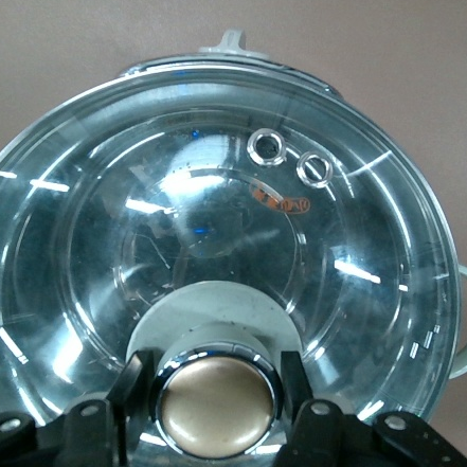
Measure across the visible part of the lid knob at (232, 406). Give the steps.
Physical size ≈ 3.8 cm
Opposite edges: (157, 406), (274, 406)
Apparent size = 274 - 157 = 117 px
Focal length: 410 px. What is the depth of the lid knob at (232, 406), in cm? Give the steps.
Distance from the camera = focal length × physical size / apparent size = 410 × 3.8 / 117 = 13.3 cm
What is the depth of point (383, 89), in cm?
31.0
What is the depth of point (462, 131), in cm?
32.2
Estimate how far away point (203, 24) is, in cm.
29.1
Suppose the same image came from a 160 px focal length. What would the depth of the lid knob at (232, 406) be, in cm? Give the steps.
Distance from the camera = focal length × physical size / apparent size = 160 × 3.8 / 117 = 5.2 cm
